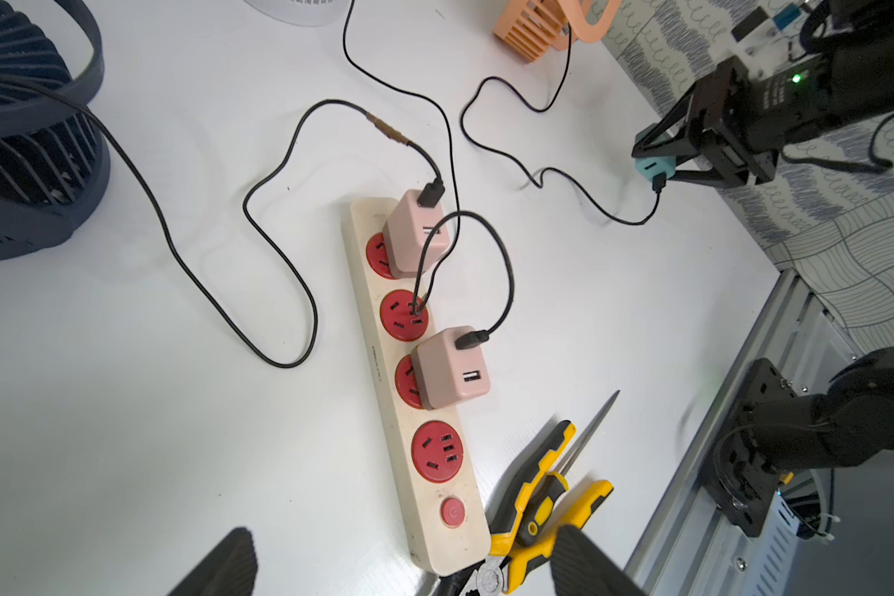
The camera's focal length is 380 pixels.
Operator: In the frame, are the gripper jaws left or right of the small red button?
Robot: left
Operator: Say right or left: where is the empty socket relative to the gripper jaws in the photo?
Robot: right
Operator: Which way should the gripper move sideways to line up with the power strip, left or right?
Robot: right
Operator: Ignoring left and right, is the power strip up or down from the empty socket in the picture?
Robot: down
